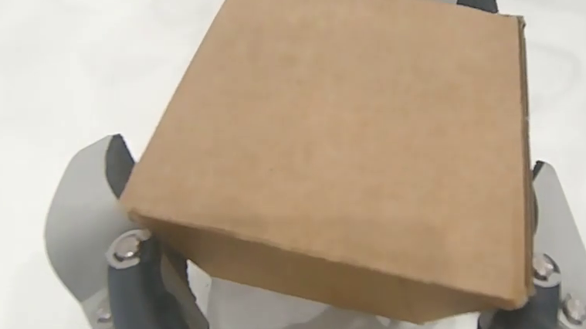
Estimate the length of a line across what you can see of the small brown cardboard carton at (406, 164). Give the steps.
Real span ≈ 9.0 cm
Edges: (185, 74), (531, 215)
Span in pixels = √((531 - 185)² + (215 - 74)²) = 374 px
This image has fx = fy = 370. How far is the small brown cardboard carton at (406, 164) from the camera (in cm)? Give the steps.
Distance = focal length × real span / span in pixels = 370 × 9.0 / 374 = 8.9 cm
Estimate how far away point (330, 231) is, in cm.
7.7
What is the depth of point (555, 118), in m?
0.189
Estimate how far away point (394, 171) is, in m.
0.085
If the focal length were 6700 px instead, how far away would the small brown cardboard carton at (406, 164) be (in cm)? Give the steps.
Distance = focal length × real span / span in pixels = 6700 × 9.0 / 374 = 161.2 cm
